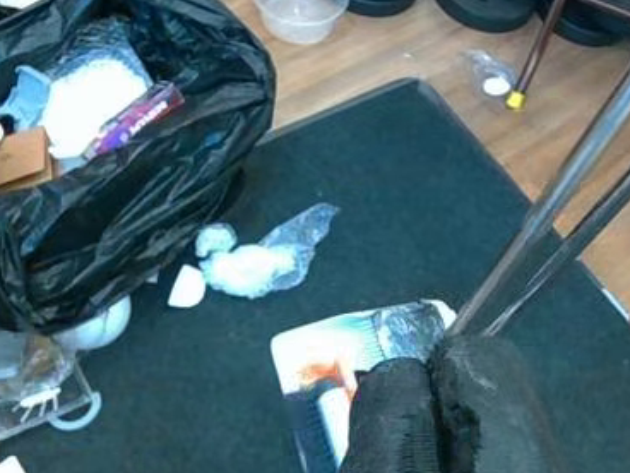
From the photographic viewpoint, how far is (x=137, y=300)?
3.027 ft

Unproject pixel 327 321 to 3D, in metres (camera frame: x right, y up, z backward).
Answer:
(0.019, -0.114, -0.929)

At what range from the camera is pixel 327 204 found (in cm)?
98.1

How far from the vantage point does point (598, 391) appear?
944 millimetres

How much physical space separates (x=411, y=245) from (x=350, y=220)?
0.323 ft

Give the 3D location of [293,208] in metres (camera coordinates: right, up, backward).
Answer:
(-0.029, 0.040, -1.024)

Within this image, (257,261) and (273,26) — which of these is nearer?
(257,261)

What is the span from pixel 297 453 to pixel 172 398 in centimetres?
16.7

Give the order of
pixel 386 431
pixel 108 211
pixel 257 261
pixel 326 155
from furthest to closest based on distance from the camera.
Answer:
1. pixel 326 155
2. pixel 257 261
3. pixel 108 211
4. pixel 386 431

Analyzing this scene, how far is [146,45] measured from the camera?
0.971 m

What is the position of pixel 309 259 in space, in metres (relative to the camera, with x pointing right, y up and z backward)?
(-0.006, -0.033, -0.964)

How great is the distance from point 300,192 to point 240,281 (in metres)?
0.191

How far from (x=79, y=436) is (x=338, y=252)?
405 mm

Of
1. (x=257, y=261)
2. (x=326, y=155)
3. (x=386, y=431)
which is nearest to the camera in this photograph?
(x=386, y=431)

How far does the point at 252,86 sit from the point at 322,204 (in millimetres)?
195

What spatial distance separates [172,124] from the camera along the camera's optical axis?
838 mm

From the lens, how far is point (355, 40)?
122.6 centimetres

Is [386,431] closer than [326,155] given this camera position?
Yes

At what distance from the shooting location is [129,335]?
0.899 meters

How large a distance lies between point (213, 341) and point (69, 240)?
0.710 ft

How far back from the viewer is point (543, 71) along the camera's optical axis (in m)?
1.256

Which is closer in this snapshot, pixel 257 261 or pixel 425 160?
pixel 257 261

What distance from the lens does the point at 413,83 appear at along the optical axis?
118.7 cm
